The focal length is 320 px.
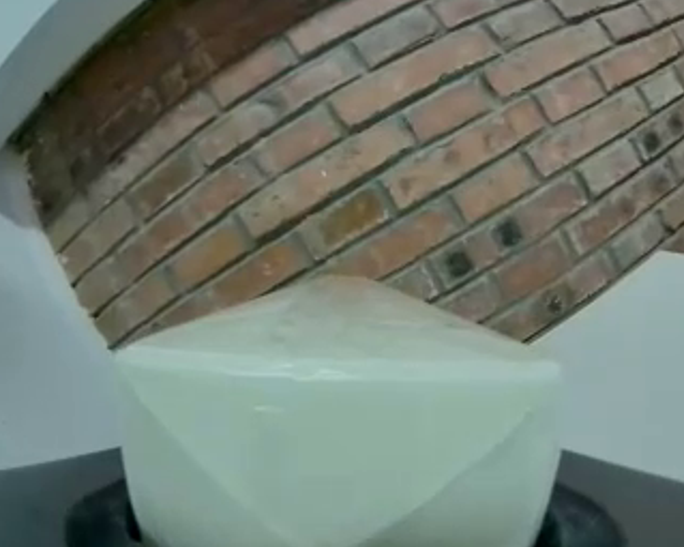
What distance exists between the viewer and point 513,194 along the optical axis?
406 millimetres

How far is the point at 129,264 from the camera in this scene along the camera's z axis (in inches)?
17.22

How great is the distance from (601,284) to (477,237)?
0.725 ft

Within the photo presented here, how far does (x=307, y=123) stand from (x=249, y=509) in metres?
0.429

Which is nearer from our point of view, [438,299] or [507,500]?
[507,500]

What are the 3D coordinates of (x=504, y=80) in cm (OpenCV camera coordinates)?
(22.8, -26.8, 38.6)

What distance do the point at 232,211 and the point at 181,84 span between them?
8.14 inches

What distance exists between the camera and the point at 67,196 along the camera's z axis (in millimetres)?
426

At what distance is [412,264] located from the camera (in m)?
0.423

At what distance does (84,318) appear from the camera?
1.461 feet

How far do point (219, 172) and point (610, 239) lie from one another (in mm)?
577

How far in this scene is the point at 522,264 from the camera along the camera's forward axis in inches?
16.45

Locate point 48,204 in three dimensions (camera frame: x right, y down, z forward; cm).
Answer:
(-49.8, -11.6, 42.9)

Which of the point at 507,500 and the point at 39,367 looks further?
the point at 39,367

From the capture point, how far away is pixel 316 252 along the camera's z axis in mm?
424

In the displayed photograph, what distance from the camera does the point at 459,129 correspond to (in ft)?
1.310

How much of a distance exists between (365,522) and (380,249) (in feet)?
1.255

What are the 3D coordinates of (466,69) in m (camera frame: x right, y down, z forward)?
(0.172, -0.279, 0.387)

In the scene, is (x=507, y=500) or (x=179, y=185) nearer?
(x=507, y=500)

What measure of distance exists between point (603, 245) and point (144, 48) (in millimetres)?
758

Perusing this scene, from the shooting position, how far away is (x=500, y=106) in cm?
39.2
